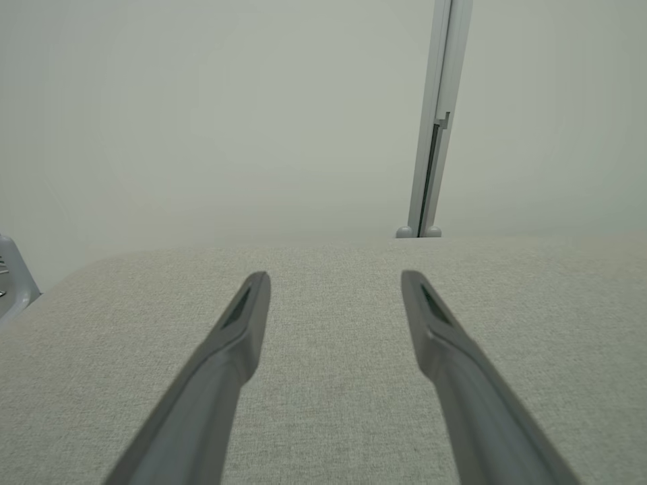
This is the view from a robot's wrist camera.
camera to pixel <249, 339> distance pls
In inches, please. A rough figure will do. 3 in
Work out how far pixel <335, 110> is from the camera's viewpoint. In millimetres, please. 698 mm
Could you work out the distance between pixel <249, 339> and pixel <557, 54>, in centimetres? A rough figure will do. 85 cm
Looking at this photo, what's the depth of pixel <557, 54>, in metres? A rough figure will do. 0.64 m
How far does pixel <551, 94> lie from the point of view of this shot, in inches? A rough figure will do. 26 in
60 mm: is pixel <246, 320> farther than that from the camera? yes
